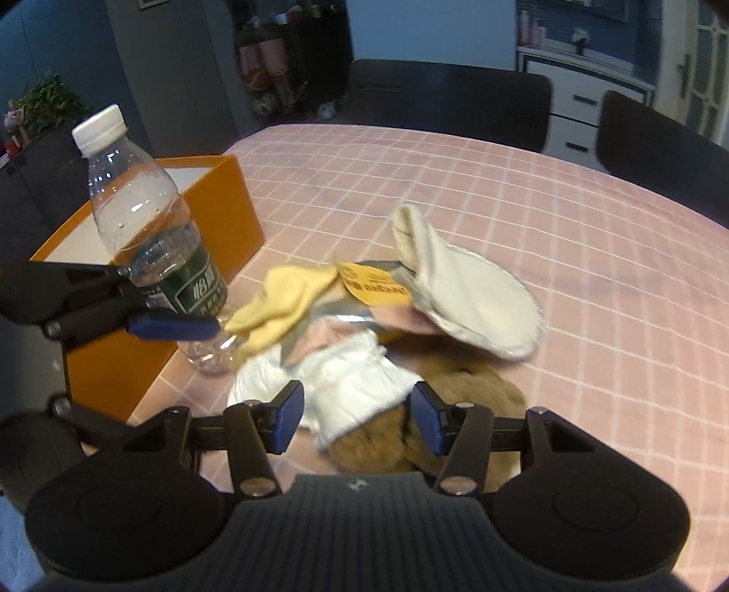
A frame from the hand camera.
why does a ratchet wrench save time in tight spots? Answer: It turns the fastener one way and clicks freely on the way back, so you don't have to lift it off and reset it.
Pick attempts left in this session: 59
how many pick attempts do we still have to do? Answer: 59 pick attempts
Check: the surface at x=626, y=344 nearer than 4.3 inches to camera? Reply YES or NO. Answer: NO.
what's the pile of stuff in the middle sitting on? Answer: It's on a table covered in a pale pink and white grid pattern.
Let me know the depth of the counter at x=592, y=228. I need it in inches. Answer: Approx. 13.5 inches.
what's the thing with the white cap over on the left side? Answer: a clear plastic bottle
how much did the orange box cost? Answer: Can't tell the price of the box from a photo.
